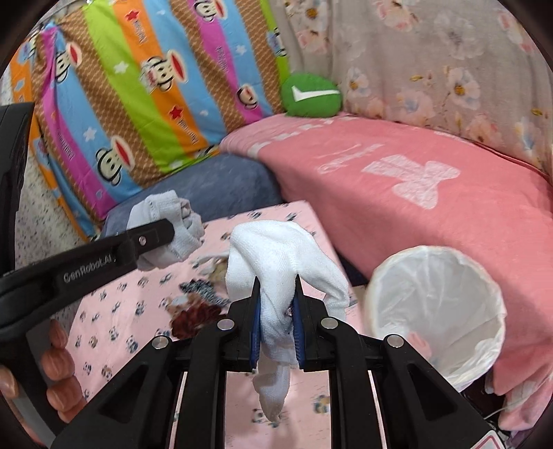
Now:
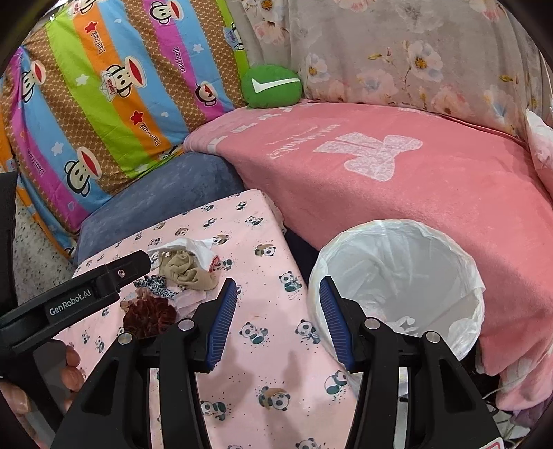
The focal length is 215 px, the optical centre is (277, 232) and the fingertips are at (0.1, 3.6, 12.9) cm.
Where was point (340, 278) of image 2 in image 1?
[383, 295]
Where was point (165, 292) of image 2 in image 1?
[214, 297]
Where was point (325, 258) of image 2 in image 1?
[379, 278]
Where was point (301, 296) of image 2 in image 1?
[356, 311]
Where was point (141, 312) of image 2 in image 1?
[195, 320]
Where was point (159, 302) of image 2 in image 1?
[214, 310]
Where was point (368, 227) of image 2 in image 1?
[415, 252]
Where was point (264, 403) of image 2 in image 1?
[319, 410]
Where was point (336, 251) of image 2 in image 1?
[386, 271]
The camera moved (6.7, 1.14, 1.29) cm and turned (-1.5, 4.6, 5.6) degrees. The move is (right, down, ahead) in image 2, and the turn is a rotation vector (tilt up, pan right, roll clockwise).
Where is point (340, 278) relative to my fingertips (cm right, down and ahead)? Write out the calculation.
In image 1: (383, 295)
Lens distortion: too large to triangulate
Estimated depth ≈ 34.9 cm
Right of the camera ≈ 10.7 cm
Down from the camera ≈ 7.7 cm
From the fingertips = (right, down, depth) - fingertips = (10.7, 7.7, 34.9) - (0.1, 3.6, 12.9) = (10.6, 4.1, 22.0) cm
Would the fingertips close on that exact spot? no
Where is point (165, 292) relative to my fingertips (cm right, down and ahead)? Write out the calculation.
In image 1: (214, 297)
Lens distortion: too large to triangulate
Estimated depth ≈ 30.8 cm
Right of the camera ≈ -18.5 cm
Down from the camera ≈ 9.7 cm
From the fingertips = (right, down, depth) - fingertips = (-18.5, 9.7, 30.8) - (0.1, 3.6, 12.9) = (-18.6, 6.1, 17.9) cm
Would the fingertips close on that exact spot? no
